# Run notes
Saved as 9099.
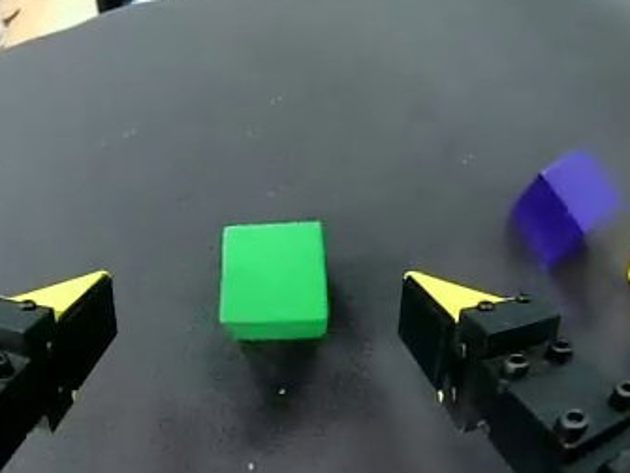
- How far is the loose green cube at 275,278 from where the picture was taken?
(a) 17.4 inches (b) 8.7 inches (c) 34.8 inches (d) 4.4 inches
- (d) 4.4 inches
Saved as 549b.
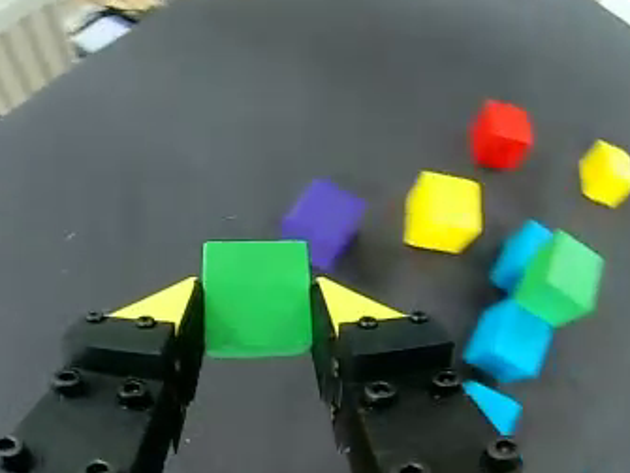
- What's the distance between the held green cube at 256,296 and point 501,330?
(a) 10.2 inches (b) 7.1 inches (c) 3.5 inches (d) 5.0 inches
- (d) 5.0 inches
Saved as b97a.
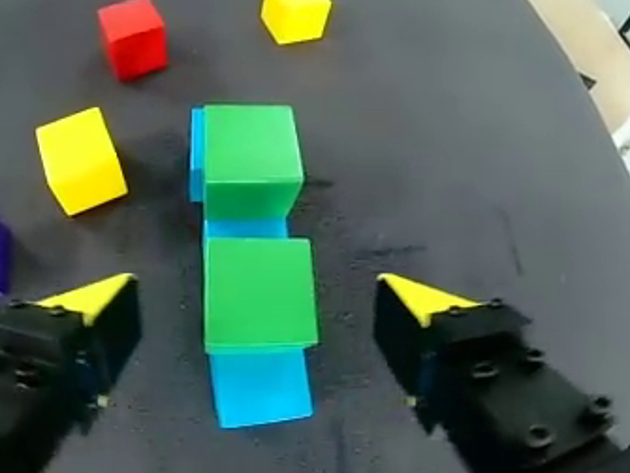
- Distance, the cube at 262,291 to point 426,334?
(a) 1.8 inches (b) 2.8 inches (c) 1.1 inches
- (a) 1.8 inches
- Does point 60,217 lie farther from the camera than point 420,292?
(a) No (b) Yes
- (b) Yes
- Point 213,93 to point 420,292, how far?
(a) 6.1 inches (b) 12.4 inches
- (a) 6.1 inches
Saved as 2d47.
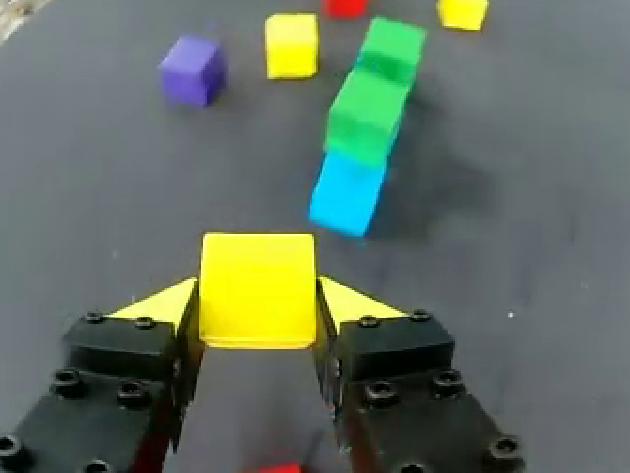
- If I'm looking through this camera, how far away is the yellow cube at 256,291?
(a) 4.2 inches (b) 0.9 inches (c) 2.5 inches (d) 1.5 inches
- (a) 4.2 inches
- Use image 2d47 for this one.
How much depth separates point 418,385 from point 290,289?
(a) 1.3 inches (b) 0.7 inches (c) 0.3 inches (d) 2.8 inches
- (a) 1.3 inches
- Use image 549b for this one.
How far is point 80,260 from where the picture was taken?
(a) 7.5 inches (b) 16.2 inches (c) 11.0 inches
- (a) 7.5 inches
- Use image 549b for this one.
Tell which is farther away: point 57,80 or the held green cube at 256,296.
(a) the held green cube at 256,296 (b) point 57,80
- (b) point 57,80
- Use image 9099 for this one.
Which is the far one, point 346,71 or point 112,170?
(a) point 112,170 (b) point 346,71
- (b) point 346,71
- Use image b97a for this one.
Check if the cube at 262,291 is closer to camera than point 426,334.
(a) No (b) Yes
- (a) No
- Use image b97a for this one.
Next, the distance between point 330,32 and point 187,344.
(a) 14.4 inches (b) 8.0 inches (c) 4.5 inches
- (b) 8.0 inches
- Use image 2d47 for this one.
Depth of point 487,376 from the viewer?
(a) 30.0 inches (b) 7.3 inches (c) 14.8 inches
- (b) 7.3 inches
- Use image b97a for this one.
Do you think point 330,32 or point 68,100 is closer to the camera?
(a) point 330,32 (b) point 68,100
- (b) point 68,100
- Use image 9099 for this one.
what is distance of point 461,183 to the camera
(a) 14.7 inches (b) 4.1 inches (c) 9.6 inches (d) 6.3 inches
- (d) 6.3 inches
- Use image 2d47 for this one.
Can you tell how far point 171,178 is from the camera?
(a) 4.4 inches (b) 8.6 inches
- (b) 8.6 inches
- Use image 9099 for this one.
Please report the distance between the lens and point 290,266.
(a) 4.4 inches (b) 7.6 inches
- (a) 4.4 inches
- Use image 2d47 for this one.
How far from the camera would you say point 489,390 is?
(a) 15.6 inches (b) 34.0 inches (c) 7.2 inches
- (c) 7.2 inches
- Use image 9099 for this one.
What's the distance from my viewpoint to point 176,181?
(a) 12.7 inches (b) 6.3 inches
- (b) 6.3 inches
